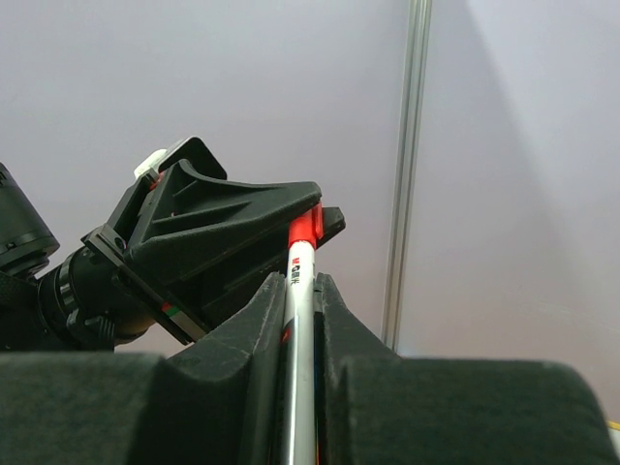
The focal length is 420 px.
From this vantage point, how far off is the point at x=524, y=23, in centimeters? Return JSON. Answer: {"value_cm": 67.4}
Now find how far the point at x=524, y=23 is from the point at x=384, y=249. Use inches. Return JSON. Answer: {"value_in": 19.8}
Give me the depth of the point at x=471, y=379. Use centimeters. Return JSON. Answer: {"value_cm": 3.3}
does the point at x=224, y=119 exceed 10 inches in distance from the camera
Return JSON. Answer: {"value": true}
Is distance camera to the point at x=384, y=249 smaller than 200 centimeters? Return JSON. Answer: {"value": true}
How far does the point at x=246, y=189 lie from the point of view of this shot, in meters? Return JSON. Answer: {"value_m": 0.202}
